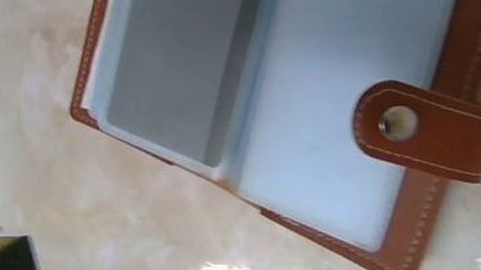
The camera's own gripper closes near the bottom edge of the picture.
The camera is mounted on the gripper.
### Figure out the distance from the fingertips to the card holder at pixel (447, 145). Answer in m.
About 0.067 m

